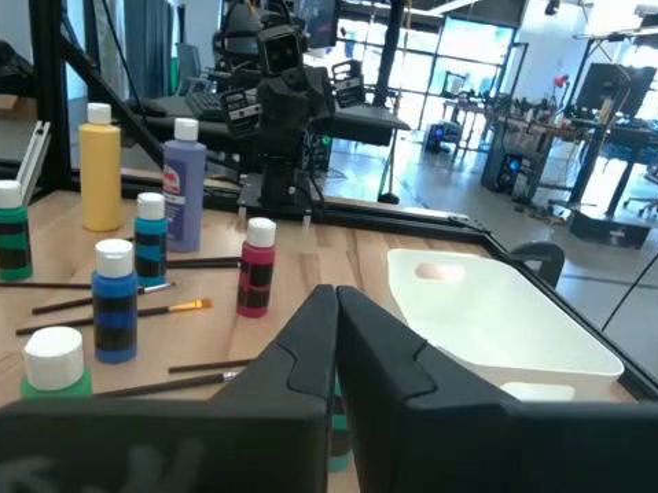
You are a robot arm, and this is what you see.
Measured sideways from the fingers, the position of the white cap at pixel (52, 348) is 13.8 centimetres left.
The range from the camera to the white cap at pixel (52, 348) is 23.0 centimetres.
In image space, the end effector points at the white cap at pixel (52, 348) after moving down.
